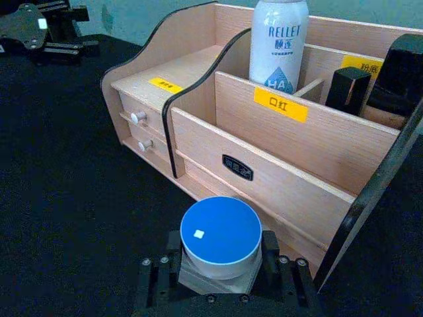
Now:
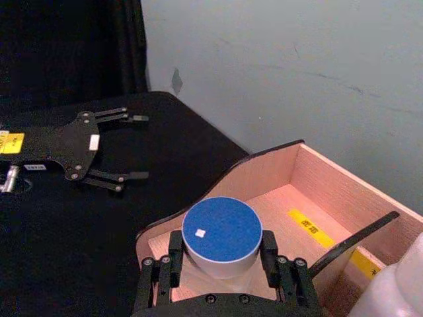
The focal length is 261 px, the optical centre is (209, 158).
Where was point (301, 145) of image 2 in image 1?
[215, 4]
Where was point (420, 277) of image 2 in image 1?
out of view
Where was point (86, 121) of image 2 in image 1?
[29, 10]
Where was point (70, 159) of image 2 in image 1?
[25, 35]
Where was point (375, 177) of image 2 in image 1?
hidden
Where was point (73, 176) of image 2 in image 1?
[32, 47]
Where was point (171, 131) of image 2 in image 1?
[113, 57]
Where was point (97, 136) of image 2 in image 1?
[43, 19]
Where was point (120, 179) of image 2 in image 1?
[75, 46]
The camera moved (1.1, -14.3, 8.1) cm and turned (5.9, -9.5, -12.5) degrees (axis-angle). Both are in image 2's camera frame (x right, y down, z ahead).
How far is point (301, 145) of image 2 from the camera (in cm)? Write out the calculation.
In image 1: (215, 4)
Lens distortion: small
Corrected for the turn = (215, 4) rotated by (-5.9, 9.5, 12.5) degrees = (287, 44)
Disparity in y = 44 - 145 = -101 px
Pixels from centre = 44 - 158 = -114 px
Depth = (focal length · move down - pixels from centre · move ahead) / disparity = (261 · (-14.3) - (-114) · 8.1) / (-101) = (-3732.3 - (-923.4)) / (-101) = -2808.9 / (-101) = 27.8 cm
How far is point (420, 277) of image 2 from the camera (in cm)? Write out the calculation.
In image 1: out of view, so can't triangulate
Depth by eye ≈ 10.3 cm
